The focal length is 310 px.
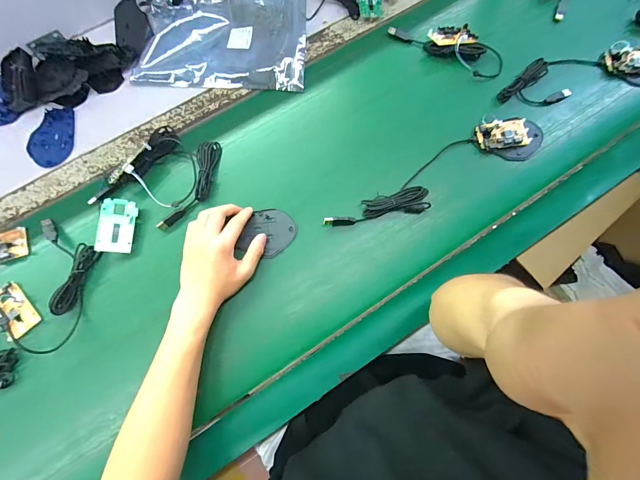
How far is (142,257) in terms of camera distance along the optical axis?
0.47 meters

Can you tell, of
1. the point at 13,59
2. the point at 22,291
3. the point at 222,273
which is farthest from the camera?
the point at 13,59

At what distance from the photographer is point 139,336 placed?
44.7 centimetres

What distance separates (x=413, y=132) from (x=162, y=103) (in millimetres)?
439

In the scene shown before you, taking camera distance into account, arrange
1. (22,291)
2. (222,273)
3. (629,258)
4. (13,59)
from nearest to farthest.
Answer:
1. (222,273)
2. (22,291)
3. (13,59)
4. (629,258)

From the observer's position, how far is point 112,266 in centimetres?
46.4

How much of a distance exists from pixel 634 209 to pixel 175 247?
1020 mm

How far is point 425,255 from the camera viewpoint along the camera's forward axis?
1.499ft

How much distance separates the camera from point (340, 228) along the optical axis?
18.48 inches

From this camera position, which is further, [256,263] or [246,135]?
[246,135]

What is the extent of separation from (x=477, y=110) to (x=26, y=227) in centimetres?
75.7

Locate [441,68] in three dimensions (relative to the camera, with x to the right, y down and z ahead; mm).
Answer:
(216, -305, 546)

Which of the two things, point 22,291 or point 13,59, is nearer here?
point 22,291

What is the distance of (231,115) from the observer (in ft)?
1.74

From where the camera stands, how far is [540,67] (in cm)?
54.6

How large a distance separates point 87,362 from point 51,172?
31.1 cm

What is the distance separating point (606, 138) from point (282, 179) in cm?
57.5

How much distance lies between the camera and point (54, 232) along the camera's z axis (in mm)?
462

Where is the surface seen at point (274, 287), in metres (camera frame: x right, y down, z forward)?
(-0.067, 0.069, 0.448)

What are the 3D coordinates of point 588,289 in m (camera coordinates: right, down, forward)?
(0.630, 0.117, 0.720)

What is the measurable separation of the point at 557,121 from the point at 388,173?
326 millimetres

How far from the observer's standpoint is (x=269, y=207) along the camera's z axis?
1.599 feet
